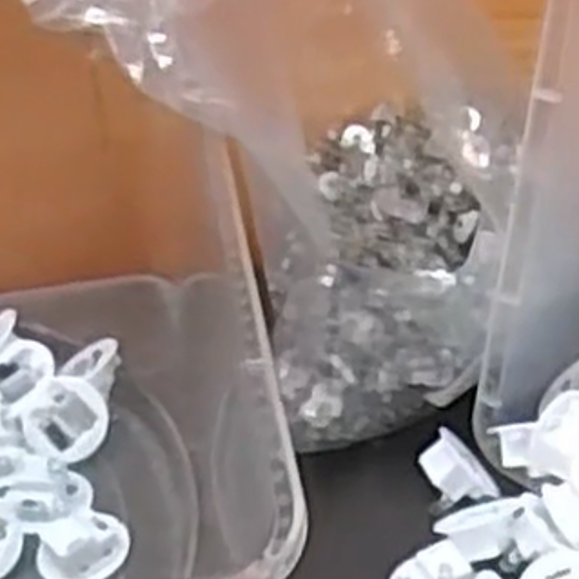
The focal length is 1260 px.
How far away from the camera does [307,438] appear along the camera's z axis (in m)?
0.477

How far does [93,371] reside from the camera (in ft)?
1.665

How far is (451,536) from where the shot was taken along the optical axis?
0.438 meters

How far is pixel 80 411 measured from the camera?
0.502 metres

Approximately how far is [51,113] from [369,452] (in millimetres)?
195

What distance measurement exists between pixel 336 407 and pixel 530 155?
124 mm

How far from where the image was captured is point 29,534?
45.5 cm

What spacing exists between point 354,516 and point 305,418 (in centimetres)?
5.0

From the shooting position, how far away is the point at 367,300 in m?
0.480

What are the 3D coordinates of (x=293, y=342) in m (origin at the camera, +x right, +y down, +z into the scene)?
(0.002, 0.020, 0.487)

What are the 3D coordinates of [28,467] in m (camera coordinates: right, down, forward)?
(-0.100, 0.068, 0.487)

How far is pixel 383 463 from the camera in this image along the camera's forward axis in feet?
1.634

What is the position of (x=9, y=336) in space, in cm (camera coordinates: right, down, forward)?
(-11.4, 2.0, 52.7)

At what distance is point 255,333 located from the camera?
1.100 feet

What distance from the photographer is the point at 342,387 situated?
478mm
